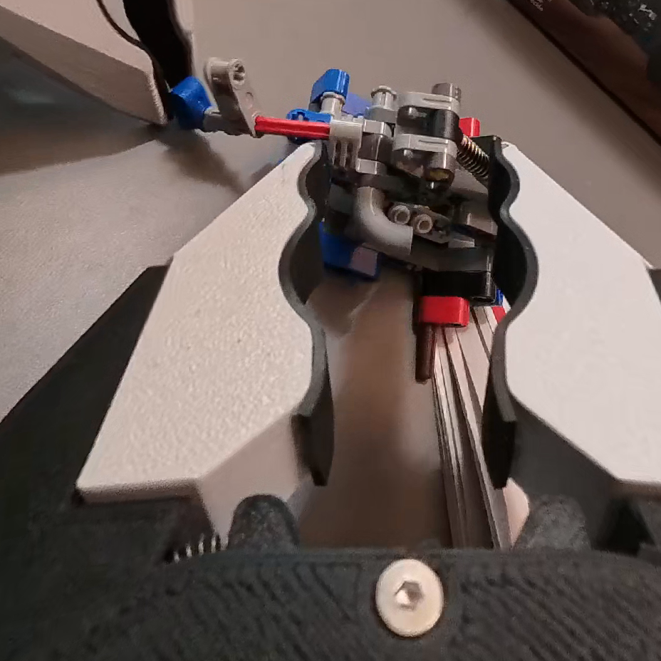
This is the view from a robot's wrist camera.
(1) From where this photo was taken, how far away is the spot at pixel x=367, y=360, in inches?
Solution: 6.7in
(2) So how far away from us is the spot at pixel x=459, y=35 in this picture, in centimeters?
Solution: 23.2cm
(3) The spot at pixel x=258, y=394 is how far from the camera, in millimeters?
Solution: 77mm
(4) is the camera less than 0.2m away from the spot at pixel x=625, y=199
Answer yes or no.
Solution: no
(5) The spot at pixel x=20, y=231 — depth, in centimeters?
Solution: 14.0cm
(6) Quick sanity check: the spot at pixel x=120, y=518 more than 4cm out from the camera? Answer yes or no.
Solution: yes
